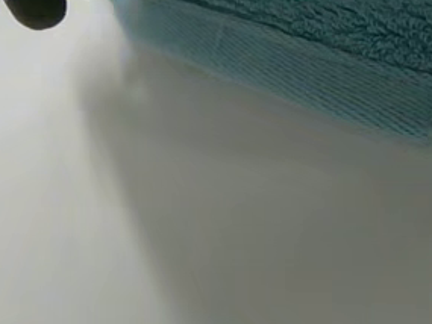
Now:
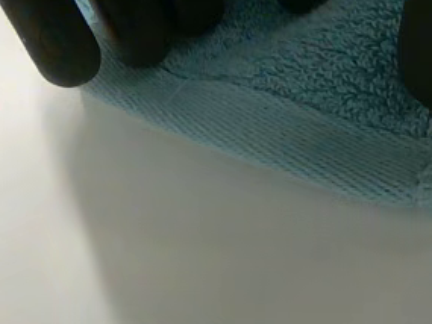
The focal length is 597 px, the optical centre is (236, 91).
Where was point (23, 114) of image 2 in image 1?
[59, 58]
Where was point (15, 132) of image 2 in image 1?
[52, 74]
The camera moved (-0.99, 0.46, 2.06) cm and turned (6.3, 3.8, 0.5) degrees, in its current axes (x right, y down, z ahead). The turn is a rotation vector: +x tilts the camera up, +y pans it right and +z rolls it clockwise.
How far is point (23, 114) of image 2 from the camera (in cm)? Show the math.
Match in image 1: (59, 58)
Lens distortion: small
Corrected for the turn = (59, 58) rotated by (-6.3, -3.8, -0.5) degrees = (15, 125)
Disparity in y = 125 - 114 = 11 px
Pixels from centre = 125 - 91 = 34 px
Depth = (focal length × move down - pixels from centre × move ahead) / disparity = (597 × 0.46 - 34 × 2.06) / 11 = (274.62 - 70.04) / 11 = 204.58 / 11 = 18.6 cm
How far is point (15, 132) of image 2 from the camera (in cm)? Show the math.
Match in image 1: (52, 74)
Lens distortion: small
Corrected for the turn = (52, 74) rotated by (-6.3, -3.8, -0.5) degrees = (7, 142)
Disparity in y = 142 - 132 = 10 px
Pixels from centre = 142 - 91 = 51 px
Depth = (focal length × move down - pixels from centre × move ahead) / disparity = (597 × 0.46 - 51 × 2.06) / 10 = (274.62 - 105.06) / 10 = 169.56 / 10 = 17.0 cm
